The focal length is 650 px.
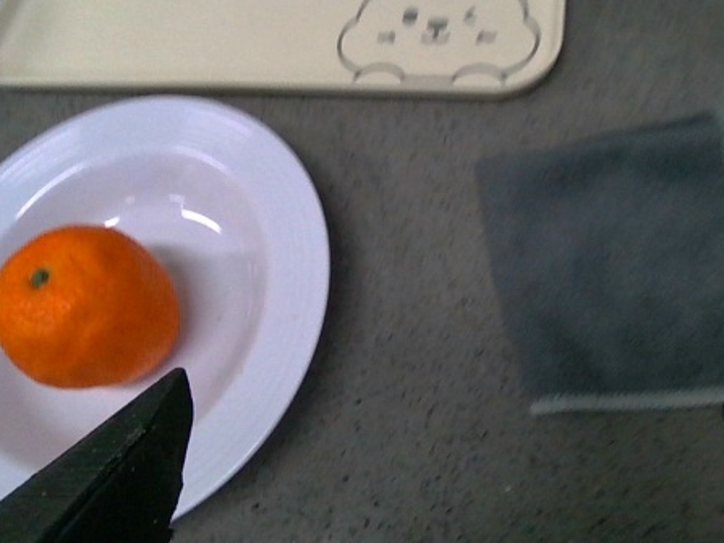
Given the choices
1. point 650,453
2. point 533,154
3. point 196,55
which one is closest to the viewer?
point 650,453

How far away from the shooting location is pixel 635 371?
0.262 meters

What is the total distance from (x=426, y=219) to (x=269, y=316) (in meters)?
0.091

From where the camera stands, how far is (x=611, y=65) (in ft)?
1.089

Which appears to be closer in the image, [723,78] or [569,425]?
[569,425]

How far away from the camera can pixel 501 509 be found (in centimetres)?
26.2

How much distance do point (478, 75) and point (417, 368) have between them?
6.44 inches

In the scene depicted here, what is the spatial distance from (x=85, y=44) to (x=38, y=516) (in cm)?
42.8

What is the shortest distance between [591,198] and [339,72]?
0.534 ft

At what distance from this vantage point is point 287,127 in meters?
0.367

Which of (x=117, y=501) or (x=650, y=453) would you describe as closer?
(x=117, y=501)

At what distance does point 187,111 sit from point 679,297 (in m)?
0.264

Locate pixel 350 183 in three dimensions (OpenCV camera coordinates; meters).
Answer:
(-0.006, -0.047, 0.341)

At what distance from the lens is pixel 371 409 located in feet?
0.953

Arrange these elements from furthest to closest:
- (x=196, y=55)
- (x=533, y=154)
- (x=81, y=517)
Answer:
(x=196, y=55) → (x=533, y=154) → (x=81, y=517)

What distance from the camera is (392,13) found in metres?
0.376

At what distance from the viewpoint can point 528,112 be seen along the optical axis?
332mm

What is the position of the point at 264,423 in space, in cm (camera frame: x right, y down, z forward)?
(-3.9, 6.2, 26.8)

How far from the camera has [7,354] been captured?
0.900ft

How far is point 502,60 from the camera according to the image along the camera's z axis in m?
0.344

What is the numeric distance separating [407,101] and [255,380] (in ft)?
0.567

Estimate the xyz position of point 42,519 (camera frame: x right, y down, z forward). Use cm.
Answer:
(-3.4, 2.6, 7.1)

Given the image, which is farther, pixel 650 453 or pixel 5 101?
pixel 5 101
